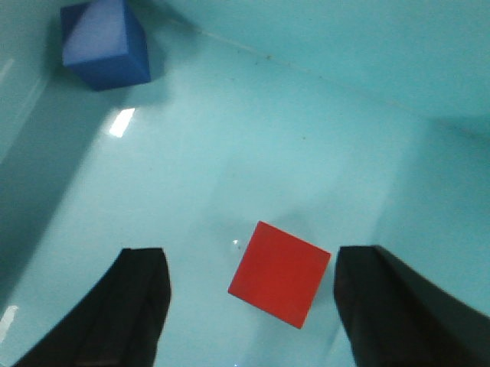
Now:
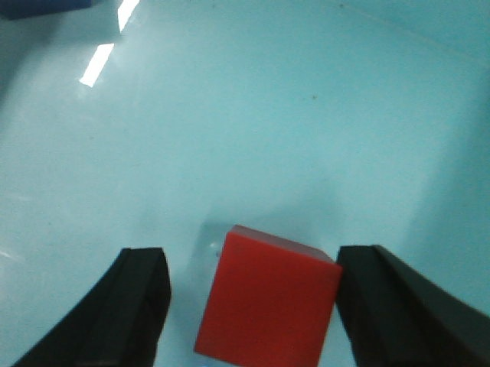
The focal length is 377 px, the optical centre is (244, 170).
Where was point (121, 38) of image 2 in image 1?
[170, 102]
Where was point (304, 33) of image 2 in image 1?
[296, 95]
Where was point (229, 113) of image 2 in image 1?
[245, 151]
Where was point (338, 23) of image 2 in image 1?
[319, 88]
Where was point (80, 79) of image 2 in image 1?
[142, 130]
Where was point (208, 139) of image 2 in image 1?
[231, 169]
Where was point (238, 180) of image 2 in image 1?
[252, 197]
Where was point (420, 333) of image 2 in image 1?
on the gripper
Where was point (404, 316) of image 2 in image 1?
on the gripper
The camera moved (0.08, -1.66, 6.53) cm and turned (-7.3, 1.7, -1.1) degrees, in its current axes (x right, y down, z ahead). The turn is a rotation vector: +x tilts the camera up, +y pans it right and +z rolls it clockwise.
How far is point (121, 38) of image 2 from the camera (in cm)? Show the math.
Match in image 1: (170, 102)
Lens distortion: small
Corrected for the turn = (170, 102) rotated by (7.3, -1.7, 1.1) degrees = (158, 49)
Parallax in x = 158 - 121 = 37 px
Pixels from centre = 158 - 244 = -86 px
Depth = (focal length × move right - pixels from centre × move ahead) / parallax = (377 × 0.08 - (-86) × 6.53) / 37 = (30.16 - (-561.58)) / 37 = 591.74 / 37 = 16.0 cm
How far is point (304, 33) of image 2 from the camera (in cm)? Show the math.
Match in image 1: (296, 95)
Lens distortion: small
Corrected for the turn = (296, 95) rotated by (7.3, -1.7, 1.1) degrees = (288, 45)
Parallax in x = 288 - 304 = -16 px
Pixels from centre = 288 - 244 = 44 px
Depth = (focal length × move right - pixels from centre × move ahead) / parallax = (377 × 0.08 - 44 × 6.53) / (-16) = (30.16 - 287.32) / (-16) = -257.16 / (-16) = 16.1 cm
